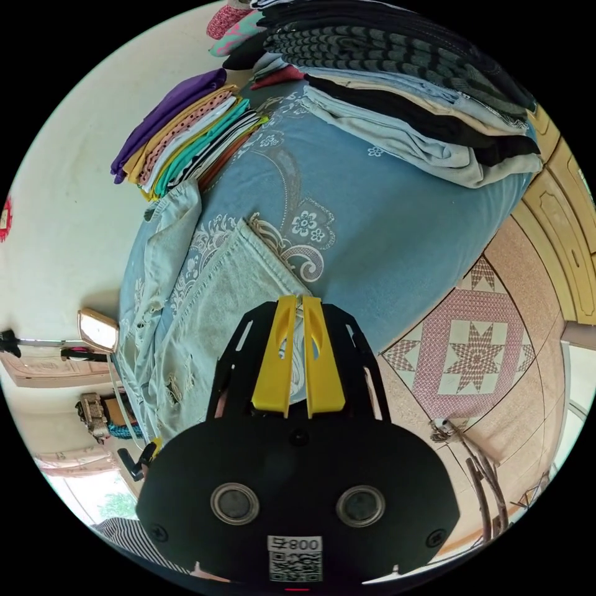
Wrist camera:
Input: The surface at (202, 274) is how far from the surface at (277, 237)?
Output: 18.0 cm
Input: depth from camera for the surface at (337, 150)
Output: 20.5 cm
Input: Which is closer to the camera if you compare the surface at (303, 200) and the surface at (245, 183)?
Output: The surface at (303, 200)
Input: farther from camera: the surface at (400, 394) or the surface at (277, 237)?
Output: The surface at (400, 394)
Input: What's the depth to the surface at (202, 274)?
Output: 31.3 cm
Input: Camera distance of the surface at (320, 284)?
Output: 20.8 cm
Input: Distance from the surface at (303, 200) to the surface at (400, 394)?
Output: 76.9 cm
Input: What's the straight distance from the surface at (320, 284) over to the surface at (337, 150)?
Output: 21.4 cm
